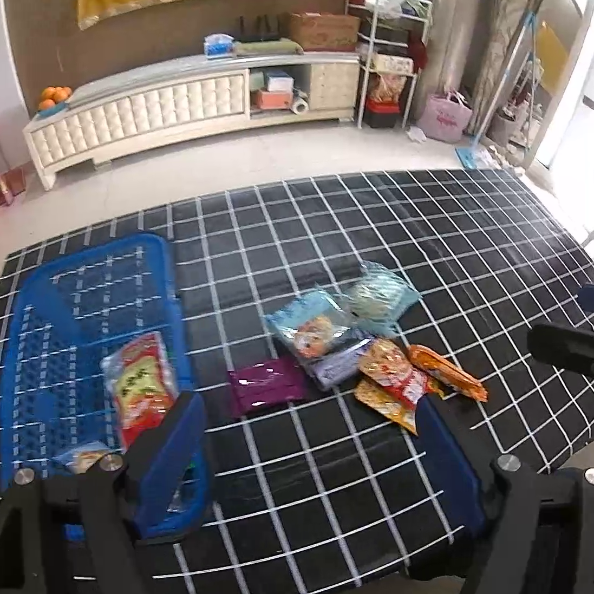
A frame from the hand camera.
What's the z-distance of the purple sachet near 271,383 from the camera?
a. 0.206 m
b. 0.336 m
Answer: b
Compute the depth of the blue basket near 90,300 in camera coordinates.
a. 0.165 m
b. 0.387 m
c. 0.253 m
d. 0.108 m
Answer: b
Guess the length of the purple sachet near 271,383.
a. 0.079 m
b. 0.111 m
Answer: a
